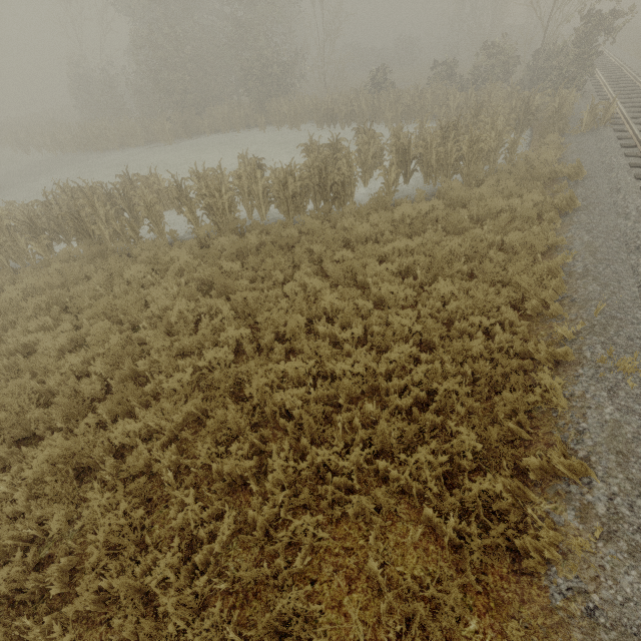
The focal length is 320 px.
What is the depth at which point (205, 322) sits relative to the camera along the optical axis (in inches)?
277

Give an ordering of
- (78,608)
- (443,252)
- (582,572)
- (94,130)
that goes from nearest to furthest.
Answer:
(582,572) → (78,608) → (443,252) → (94,130)

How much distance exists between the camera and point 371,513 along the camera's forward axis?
4098mm

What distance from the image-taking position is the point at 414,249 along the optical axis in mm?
8594

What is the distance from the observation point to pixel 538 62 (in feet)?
62.4

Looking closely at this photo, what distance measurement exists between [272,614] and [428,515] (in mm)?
2004

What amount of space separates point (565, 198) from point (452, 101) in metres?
12.0

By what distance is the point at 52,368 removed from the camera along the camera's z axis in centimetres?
627

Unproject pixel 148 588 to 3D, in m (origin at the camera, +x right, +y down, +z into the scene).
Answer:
(-1.97, 3.07, 3.67)

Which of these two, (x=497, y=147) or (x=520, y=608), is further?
(x=497, y=147)

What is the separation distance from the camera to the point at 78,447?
4805mm

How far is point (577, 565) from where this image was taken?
10.8 feet

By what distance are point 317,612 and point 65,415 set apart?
515cm

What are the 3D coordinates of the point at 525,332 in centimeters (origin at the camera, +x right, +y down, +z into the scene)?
(382, 21, 598)

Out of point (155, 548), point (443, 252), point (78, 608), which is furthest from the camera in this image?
point (443, 252)

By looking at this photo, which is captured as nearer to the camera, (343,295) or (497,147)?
(343,295)

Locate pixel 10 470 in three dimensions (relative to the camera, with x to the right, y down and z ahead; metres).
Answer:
(-5.12, 2.47, 5.29)

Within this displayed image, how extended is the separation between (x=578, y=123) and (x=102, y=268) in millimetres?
20030

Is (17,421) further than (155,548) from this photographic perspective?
Yes

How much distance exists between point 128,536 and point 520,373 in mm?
6452

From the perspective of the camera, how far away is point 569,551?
3.42 m

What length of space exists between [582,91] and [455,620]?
26367 millimetres

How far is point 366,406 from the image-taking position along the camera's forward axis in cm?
509
